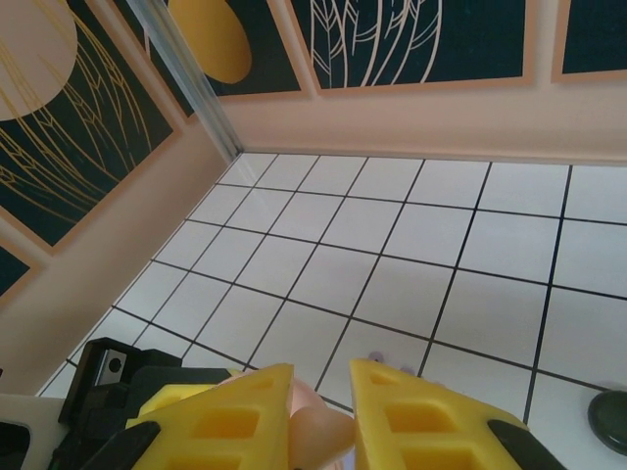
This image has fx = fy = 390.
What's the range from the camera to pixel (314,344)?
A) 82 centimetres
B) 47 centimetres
B
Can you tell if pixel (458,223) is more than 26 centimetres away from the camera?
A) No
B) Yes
B
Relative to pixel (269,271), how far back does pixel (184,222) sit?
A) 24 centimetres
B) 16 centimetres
B
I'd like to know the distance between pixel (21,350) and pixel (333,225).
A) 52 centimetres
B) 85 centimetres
A
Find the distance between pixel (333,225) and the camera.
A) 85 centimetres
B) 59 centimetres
B
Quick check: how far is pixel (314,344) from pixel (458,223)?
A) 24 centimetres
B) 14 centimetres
A
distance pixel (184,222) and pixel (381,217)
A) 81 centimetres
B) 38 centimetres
B
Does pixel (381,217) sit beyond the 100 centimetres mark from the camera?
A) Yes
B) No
B
